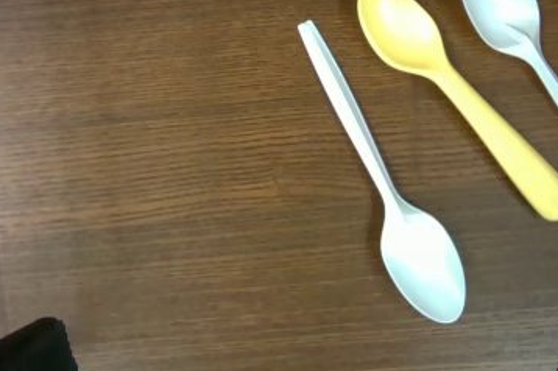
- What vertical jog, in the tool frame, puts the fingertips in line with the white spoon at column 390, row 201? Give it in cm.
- Go 5.5 cm down.
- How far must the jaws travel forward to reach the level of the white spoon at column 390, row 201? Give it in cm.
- About 15.5 cm.
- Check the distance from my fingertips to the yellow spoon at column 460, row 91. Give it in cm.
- About 19.3 cm.
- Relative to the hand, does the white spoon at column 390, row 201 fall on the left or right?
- Right, judging by the image.
